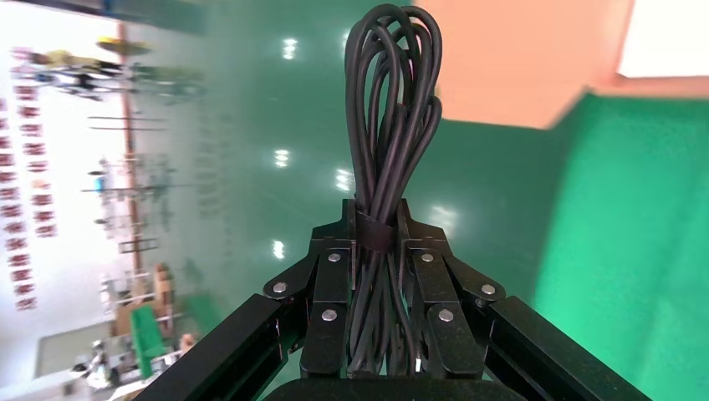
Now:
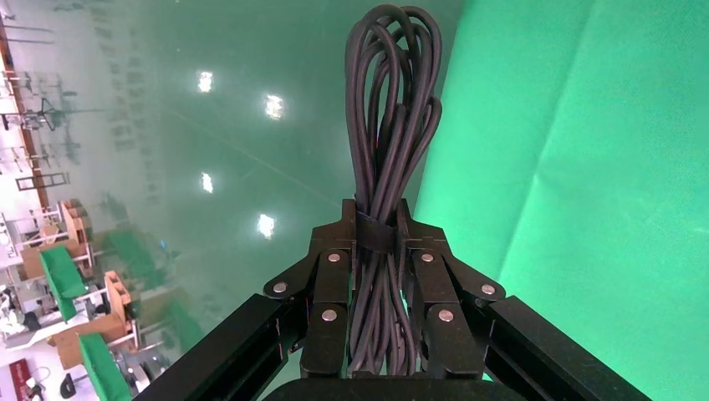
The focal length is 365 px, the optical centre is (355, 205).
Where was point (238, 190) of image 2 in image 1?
hidden
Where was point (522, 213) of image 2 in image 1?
[647, 336]
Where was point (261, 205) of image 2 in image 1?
hidden
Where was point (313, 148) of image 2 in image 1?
hidden
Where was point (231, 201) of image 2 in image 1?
hidden
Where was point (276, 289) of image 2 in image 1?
on the gripper
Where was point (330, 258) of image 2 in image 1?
on the gripper
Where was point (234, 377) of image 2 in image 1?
on the gripper
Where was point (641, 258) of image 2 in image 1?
out of view
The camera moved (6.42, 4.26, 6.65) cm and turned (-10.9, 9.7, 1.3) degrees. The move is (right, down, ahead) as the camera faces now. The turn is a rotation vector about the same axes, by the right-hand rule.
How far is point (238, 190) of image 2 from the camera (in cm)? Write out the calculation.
Match in image 1: hidden, so can't triangulate
Depth ≈ 68.0 cm
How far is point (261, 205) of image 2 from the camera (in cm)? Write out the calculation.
Match in image 1: hidden, so can't triangulate
Depth ≈ 64.4 cm
